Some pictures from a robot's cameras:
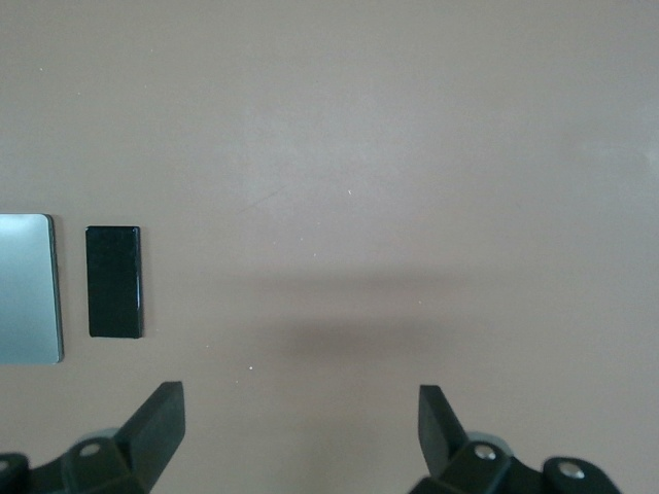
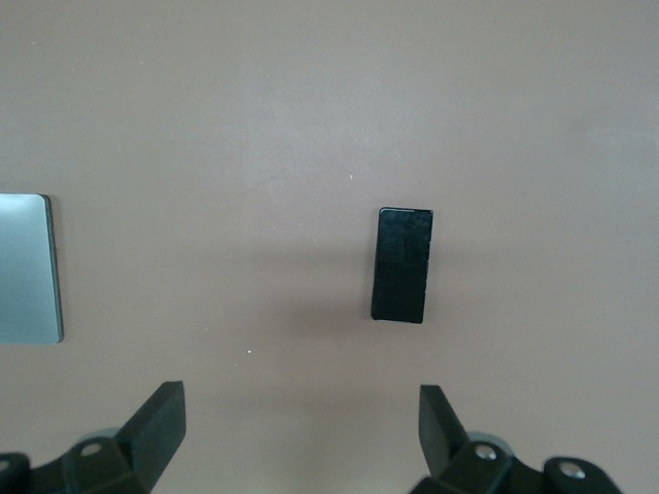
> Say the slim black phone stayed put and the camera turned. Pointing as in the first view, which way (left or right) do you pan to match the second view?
left
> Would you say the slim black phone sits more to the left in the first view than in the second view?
yes
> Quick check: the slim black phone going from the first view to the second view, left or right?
right
